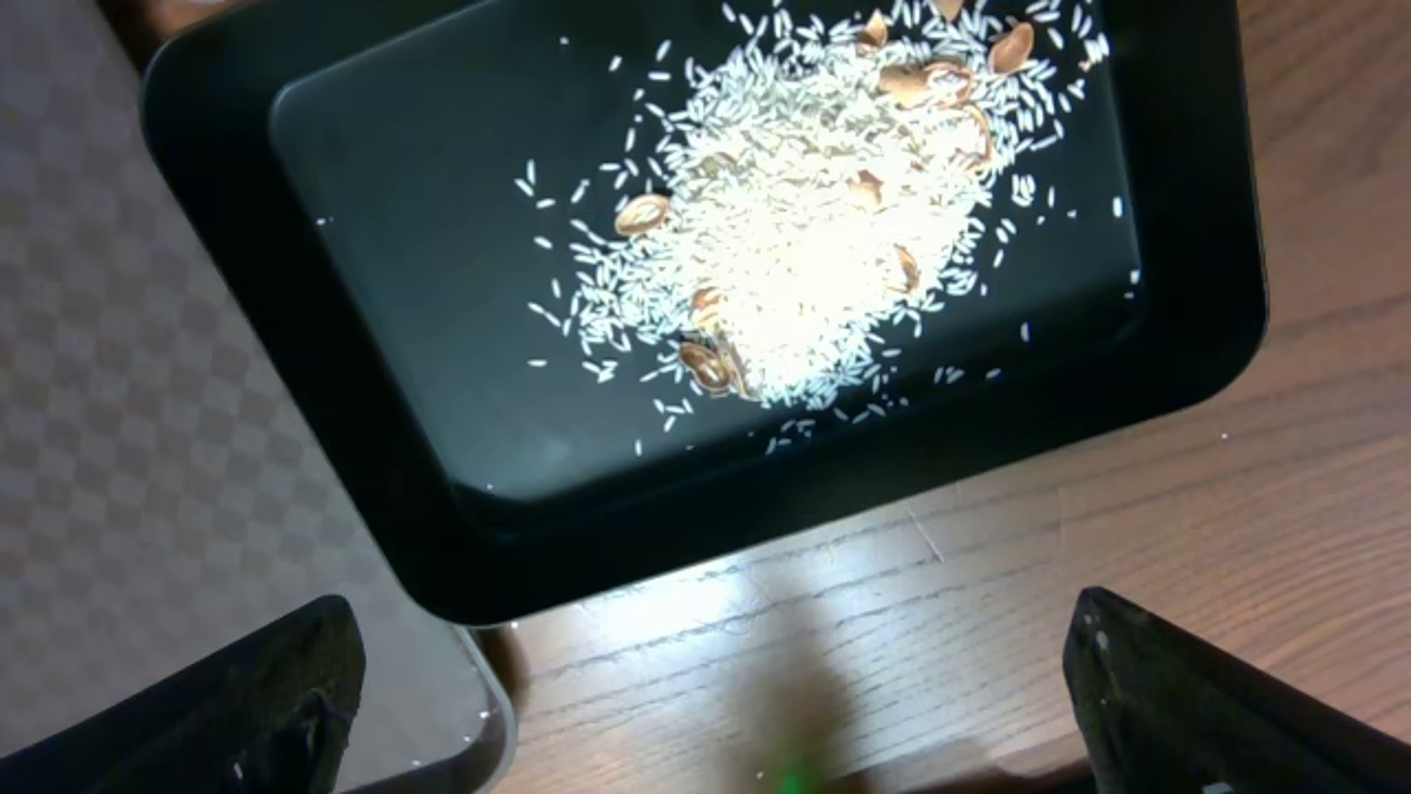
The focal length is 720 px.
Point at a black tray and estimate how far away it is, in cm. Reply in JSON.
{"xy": [419, 378], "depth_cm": 24.7}
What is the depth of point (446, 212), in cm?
22.9
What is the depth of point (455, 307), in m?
0.239
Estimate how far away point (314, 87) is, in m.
0.216
